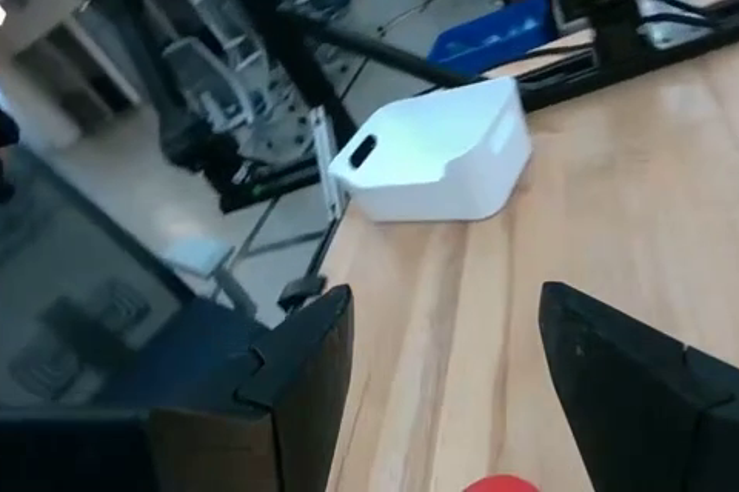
Tell me if the tool tip is pointed at the white bin near (424, 183) with no more than 5 cm of miss. nope
Would a 20 cm advance of the TCP along its approach vector fall short of the white bin near (424, 183)? yep
